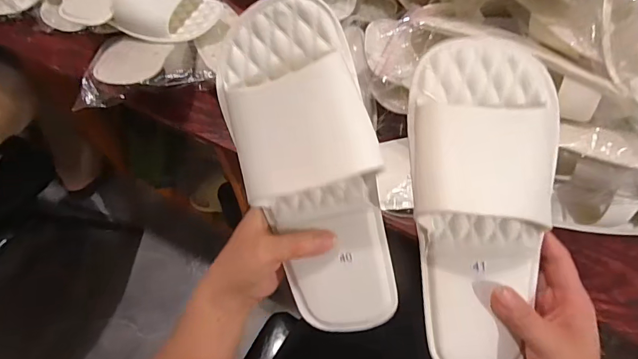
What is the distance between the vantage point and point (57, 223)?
3.915 feet

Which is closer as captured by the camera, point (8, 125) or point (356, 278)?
point (356, 278)

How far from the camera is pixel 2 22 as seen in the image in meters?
0.609

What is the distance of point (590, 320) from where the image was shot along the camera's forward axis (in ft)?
1.049

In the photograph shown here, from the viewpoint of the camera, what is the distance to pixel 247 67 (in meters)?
0.310

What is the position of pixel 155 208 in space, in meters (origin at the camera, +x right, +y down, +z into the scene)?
(-0.483, 0.086, 1.195)

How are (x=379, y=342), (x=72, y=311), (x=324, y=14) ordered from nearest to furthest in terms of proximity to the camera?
(x=324, y=14)
(x=379, y=342)
(x=72, y=311)

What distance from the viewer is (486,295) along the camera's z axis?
1.089ft

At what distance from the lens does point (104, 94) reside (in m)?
0.486

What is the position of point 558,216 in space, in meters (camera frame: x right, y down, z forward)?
(0.292, 0.044, 0.499)

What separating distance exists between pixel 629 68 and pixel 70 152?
4.031ft

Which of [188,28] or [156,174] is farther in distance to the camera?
[156,174]

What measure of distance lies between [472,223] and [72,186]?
117.7 cm

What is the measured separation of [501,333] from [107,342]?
3.605 feet

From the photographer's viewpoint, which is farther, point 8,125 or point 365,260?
point 8,125

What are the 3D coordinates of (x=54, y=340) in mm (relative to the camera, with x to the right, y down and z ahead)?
(-727, 440, 1113)

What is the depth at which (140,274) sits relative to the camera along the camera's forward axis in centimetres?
117.2

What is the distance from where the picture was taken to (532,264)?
1.091ft

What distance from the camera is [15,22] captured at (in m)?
0.610

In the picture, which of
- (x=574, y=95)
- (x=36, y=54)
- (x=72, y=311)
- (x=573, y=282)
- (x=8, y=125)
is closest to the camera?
(x=573, y=282)

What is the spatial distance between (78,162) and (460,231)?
3.770ft

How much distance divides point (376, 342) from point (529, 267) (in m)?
0.250

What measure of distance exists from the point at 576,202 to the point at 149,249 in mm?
1075
